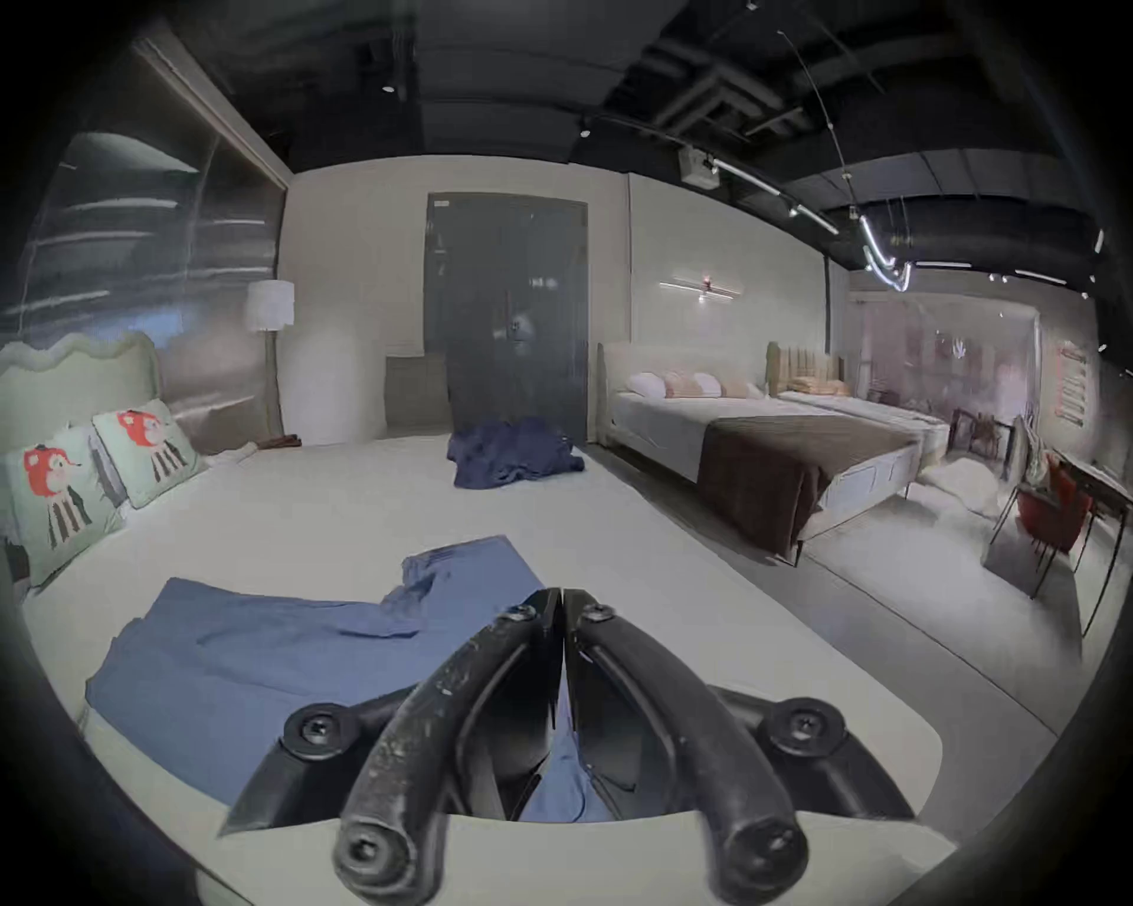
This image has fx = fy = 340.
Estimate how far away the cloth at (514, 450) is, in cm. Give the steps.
True size ≈ 32.5 cm
Opposite edges: (455, 462), (570, 440)
Size in pixels = √((570 − 455)² + (462 − 440)²) = 117 px
Depth = focal length × true size ÷ size in pixels = 340 × 32.5 ÷ 117 = 94.4 cm
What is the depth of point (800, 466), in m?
1.119
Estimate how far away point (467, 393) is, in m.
2.786
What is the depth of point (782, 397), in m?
3.481
